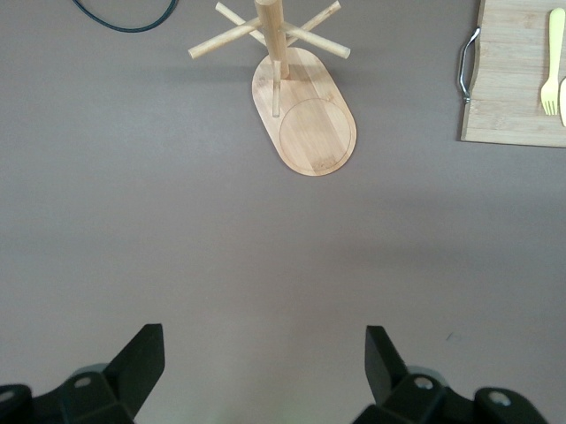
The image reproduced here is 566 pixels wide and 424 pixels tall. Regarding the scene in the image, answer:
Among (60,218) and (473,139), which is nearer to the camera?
(473,139)

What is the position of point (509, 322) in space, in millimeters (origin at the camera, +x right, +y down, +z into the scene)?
(418, 200, 634)

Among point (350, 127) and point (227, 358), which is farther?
point (227, 358)

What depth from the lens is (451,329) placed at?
638mm

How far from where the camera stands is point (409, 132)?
0.58 metres

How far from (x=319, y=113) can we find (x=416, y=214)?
244mm

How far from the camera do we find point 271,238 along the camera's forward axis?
61.7cm

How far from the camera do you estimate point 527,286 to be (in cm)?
62.2

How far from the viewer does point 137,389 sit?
4.96 inches

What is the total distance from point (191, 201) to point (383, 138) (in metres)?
0.35

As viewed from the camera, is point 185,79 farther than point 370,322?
No

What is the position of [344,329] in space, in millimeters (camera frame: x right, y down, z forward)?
(110, 213, 643)

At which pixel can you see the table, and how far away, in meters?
(265, 364), 0.658 meters

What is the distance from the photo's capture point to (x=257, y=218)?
611 mm

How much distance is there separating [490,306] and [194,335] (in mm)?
557

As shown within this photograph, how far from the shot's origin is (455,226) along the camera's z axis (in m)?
0.61

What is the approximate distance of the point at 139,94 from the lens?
0.58 meters

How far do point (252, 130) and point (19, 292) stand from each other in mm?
538
